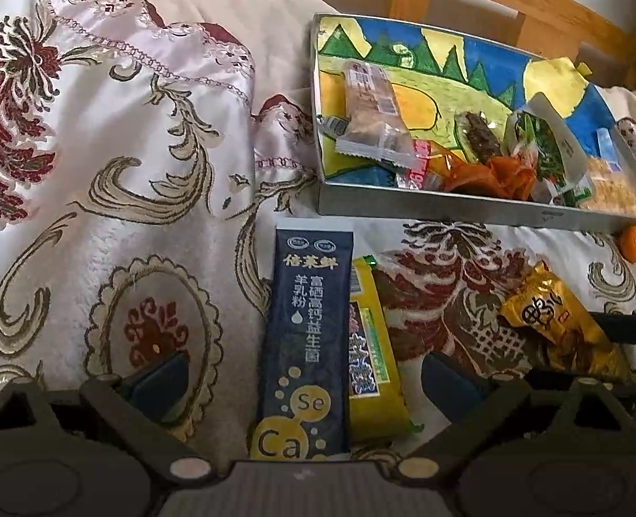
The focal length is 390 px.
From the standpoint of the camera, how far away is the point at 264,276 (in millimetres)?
202

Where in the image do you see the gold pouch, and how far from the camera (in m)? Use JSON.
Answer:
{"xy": [559, 316], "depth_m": 0.204}

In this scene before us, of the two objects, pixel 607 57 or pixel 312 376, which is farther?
pixel 607 57

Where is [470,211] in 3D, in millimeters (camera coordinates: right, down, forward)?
(111, -34, 266)

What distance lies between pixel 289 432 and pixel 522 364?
0.469 feet

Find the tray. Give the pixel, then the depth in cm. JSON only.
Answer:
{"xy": [485, 207], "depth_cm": 26.1}

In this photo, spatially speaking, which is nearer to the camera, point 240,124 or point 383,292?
point 383,292

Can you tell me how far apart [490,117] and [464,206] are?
15.9 centimetres

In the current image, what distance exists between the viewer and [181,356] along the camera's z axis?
128 mm

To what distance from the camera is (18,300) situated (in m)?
0.126

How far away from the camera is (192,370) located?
0.157 metres

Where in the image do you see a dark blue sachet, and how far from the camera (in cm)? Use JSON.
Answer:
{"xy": [309, 316], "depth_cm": 18.1}

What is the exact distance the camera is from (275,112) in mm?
304

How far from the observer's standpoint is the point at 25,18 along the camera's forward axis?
181 millimetres

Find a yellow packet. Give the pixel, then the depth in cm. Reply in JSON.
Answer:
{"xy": [373, 347], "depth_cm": 18.5}

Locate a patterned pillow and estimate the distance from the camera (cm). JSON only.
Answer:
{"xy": [13, 80], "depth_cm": 17.2}

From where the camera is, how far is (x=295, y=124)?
0.306 meters

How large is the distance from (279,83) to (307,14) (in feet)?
0.341

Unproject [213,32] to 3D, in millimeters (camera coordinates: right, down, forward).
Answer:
(-87, -192, 283)

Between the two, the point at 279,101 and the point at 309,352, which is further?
the point at 279,101

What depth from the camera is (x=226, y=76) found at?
0.269m

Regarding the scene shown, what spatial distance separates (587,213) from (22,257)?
386 mm
